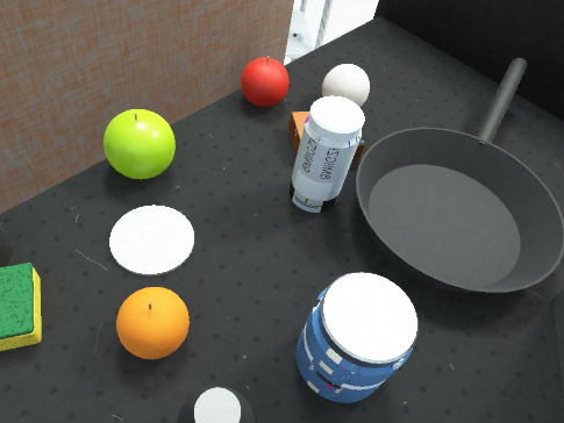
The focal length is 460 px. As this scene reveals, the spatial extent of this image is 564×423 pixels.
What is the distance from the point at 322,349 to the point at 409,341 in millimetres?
67

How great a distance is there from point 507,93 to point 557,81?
12.1 cm

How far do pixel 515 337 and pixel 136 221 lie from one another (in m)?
0.428

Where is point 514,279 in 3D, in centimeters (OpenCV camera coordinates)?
(25.3, 7.5, 51.5)

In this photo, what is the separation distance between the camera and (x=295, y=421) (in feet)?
1.336

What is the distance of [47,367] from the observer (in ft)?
1.316

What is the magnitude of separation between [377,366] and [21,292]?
32.5 centimetres

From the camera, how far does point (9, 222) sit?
0.488 meters

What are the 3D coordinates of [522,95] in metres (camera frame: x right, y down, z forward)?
(0.378, -0.182, 0.760)

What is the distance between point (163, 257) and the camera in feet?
1.592

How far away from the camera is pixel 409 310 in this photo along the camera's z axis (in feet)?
1.226

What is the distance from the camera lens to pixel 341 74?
2.072ft

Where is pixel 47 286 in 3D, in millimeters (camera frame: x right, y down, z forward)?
(-240, 77, 449)

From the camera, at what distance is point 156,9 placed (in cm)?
75.2

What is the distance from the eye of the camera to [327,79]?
64.5 cm

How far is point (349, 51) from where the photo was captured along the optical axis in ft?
2.553
